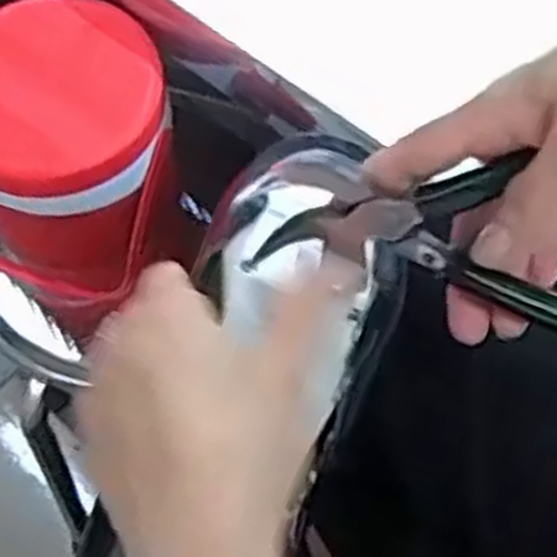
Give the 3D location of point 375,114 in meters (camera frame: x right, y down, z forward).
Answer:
(0.071, -0.119, 0.683)

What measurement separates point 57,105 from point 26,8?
0.08 metres

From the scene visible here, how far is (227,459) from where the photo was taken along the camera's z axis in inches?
10.57

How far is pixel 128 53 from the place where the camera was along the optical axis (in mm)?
609

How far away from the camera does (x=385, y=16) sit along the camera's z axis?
66.9cm

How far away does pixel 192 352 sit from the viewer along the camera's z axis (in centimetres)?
29.2

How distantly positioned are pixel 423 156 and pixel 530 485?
234 mm

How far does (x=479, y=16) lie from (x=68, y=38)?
0.28 meters

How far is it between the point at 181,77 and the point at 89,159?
0.10 meters

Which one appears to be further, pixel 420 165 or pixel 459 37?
pixel 459 37

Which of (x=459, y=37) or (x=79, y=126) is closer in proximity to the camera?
(x=79, y=126)

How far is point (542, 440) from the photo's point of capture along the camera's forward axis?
1.669 ft

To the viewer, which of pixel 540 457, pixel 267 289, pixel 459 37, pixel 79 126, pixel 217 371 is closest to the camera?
pixel 217 371

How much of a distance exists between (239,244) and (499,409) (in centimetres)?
19.7

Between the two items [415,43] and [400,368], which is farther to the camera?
[415,43]

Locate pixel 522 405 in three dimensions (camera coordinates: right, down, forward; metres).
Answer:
(0.130, 0.067, 0.512)

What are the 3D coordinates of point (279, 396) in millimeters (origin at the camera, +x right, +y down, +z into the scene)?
(0, 36, 297)

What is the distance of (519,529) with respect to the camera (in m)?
0.50

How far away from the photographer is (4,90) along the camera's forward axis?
1.964 feet

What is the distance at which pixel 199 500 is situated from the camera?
260mm

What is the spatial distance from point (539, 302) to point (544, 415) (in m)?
0.16

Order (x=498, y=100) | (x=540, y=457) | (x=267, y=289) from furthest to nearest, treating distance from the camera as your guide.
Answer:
1. (x=540, y=457)
2. (x=267, y=289)
3. (x=498, y=100)

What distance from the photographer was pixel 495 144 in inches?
13.09
